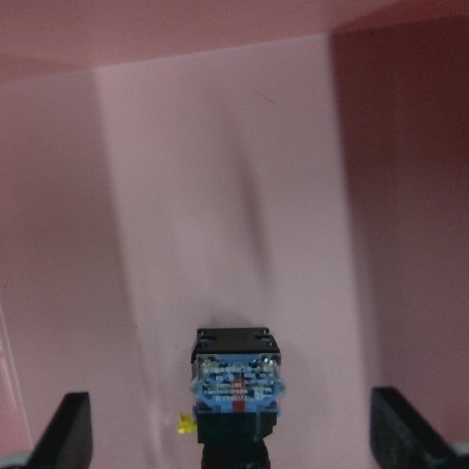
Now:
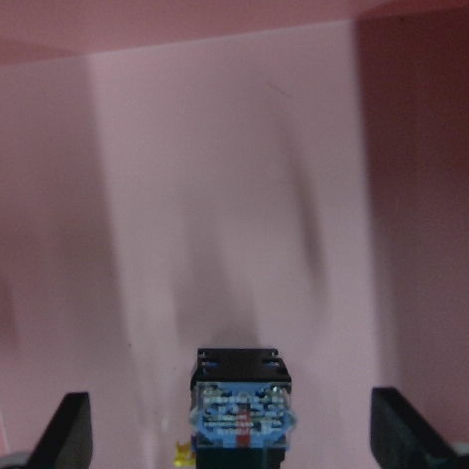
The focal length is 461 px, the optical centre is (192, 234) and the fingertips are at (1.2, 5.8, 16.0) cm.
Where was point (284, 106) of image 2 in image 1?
[269, 111]
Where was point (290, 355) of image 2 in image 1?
[279, 334]
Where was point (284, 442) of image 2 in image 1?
[275, 407]
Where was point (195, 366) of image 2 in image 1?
[195, 343]
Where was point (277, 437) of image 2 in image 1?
[268, 403]
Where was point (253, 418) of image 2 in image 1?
[247, 386]
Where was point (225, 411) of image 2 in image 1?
[222, 380]
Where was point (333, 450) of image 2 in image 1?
[321, 418]
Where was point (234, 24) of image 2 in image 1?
[224, 39]
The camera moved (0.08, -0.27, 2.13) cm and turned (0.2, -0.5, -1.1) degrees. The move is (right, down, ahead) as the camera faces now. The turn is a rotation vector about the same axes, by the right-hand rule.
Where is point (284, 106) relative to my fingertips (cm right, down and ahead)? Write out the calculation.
Match in image 1: (269, 111)
Lens distortion: small
Without the rotation = (269, 111) rotated by (-0.2, 0.5, 1.1) degrees = (275, 114)
Shift in x = 275 - 284 = -9 px, too small to triangulate
Depth by eye: about 16.9 cm
Right of the camera = (x - centre x) * depth / focal length = (284 - 192) * 16.9 / 461 = 3.4 cm
Down from the camera = (y - centre y) * depth / focal length = (106 - 234) * 16.9 / 461 = -4.7 cm
From the fingertips = (right, down, depth) - fingertips = (3.4, -4.7, 16.9) - (1.2, 5.8, 16.0) = (2.2, -10.5, 0.9) cm
Between the fingers? no
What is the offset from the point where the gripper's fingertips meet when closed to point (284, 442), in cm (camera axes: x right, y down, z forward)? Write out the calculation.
Match in image 1: (275, 407)
Lens distortion: small
Without the rotation = (275, 407) rotated by (-0.2, 0.5, 1.1) degrees = (276, 411)
Shift in y = 411 - 442 = -31 px
Pixels from centre = 411 - 234 = 177 px
Depth = (focal length * move down - pixels from centre * move ahead) / shift = (461 * (-0.27) - 177 * 2.13) / (-31) = (-124.47 - 377.01) / (-31) = -501.48 / (-31) = 16.2 cm
Right of the camera = (x - centre x) * depth / focal length = (284 - 192) * 16.2 / 461 = 3.2 cm
Down from the camera = (y - centre y) * depth / focal length = (442 - 234) * 16.2 / 461 = 7.3 cm
From the fingertips = (right, down, depth) - fingertips = (3.2, 7.3, 16.2) - (1.2, 5.8, 16.0) = (2.0, 1.5, 0.2) cm
Between the fingers? maybe
